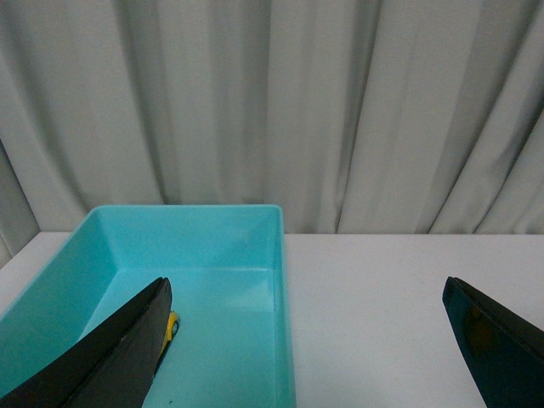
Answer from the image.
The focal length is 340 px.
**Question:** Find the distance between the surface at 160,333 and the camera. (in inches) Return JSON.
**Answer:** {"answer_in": 3.6}

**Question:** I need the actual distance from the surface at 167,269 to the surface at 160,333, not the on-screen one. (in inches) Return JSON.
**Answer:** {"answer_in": 15.7}

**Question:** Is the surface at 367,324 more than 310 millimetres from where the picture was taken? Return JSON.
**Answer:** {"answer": true}

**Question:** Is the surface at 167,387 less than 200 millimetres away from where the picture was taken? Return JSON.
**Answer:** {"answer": false}

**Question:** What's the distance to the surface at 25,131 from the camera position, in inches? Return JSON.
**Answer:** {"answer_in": 17.5}

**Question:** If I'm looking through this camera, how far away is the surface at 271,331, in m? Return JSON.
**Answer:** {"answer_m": 0.392}

